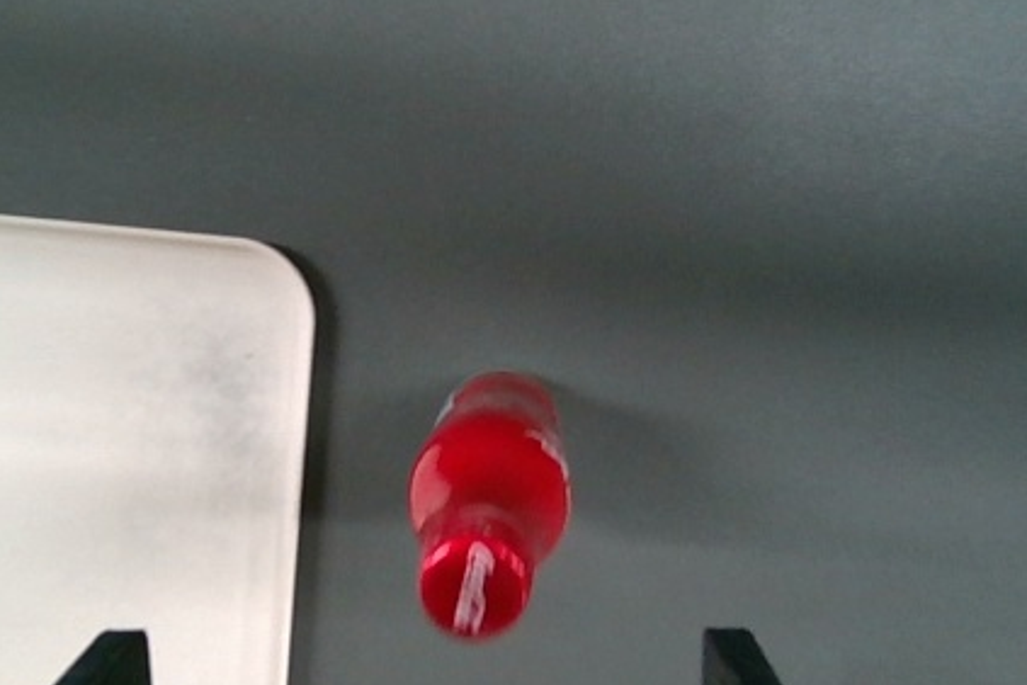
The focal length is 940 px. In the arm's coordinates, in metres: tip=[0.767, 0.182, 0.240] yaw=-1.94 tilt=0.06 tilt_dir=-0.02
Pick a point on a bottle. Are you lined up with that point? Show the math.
Bottle: pixel (489, 482)
Spot straight below the gripper: (444, 517)
Error right in the picture ~ 0.012 m
Error up in the picture ~ 0.003 m
Picture right, in the arm's axes = (cos(yaw), sin(yaw)) = (cos(-1.94), sin(-1.94)) = (-0.361, -0.933)
Picture up, in the arm's axes = (-sin(yaw), cos(yaw)) = (0.933, -0.361)
Move = error right * picture right + error up * picture up = 0.012 * (-0.361, -0.933) + 0.003 * (0.933, -0.361) = (-0.002, -0.012) m
Goal = tip + move = (0.767, 0.182) + (-0.002, -0.012) = (0.765, 0.170) m
Length of the move = sqrt((-0.002)**2 + (-0.012)**2) = 0.012 m
Lined up (within 0.02 m)? 0.012 < 0.02, so yes
